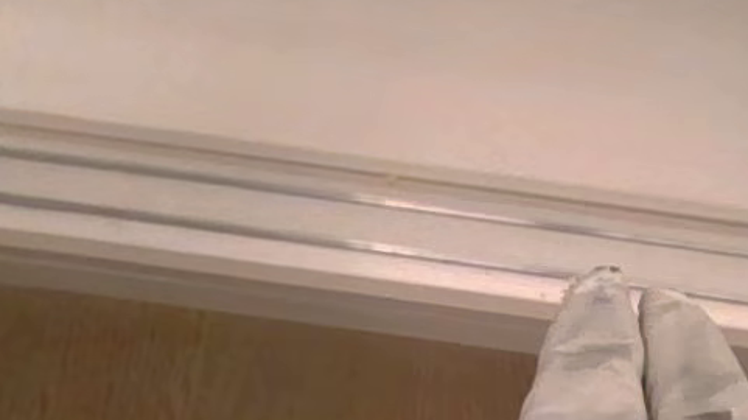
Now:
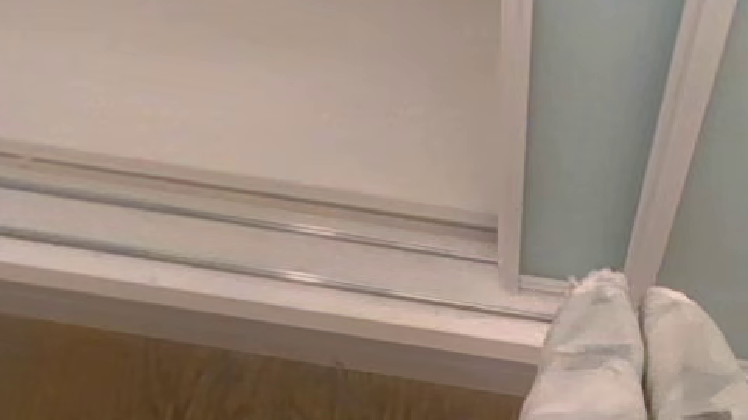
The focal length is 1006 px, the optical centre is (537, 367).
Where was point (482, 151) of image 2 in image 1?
out of view
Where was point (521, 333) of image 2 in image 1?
out of view
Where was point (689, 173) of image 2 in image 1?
out of view
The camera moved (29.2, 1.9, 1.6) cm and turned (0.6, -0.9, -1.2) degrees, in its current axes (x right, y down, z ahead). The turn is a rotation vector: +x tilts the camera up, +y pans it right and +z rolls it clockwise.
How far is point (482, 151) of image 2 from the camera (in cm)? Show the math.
In image 1: out of view, so can't triangulate
Depth ≈ 75.7 cm
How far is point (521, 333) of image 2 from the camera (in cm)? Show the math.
In image 1: out of view, so can't triangulate
Depth ≈ 70.4 cm
